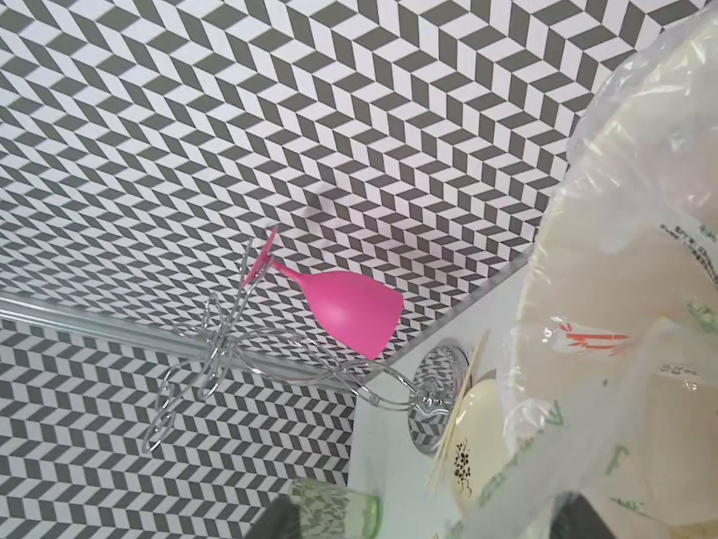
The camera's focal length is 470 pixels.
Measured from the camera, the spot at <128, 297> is 84.9 centimeters away.
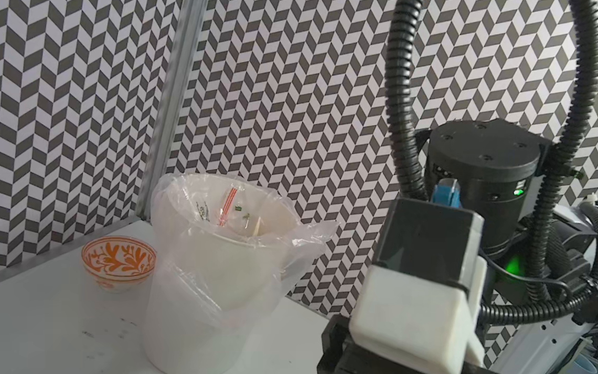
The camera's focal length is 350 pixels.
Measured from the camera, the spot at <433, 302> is 9.8 centimeters away.
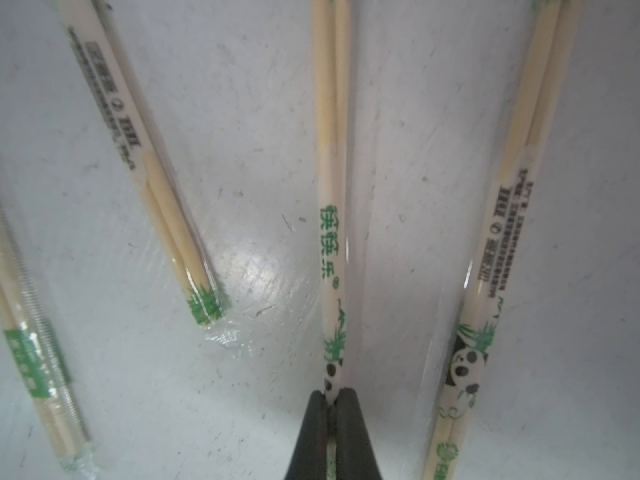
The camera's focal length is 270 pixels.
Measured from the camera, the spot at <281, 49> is 7.8 centimeters away.
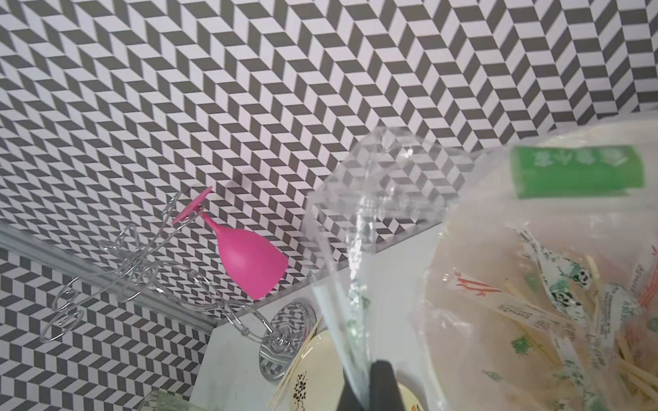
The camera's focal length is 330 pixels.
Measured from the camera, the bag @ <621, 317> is 18.4 centimeters away.
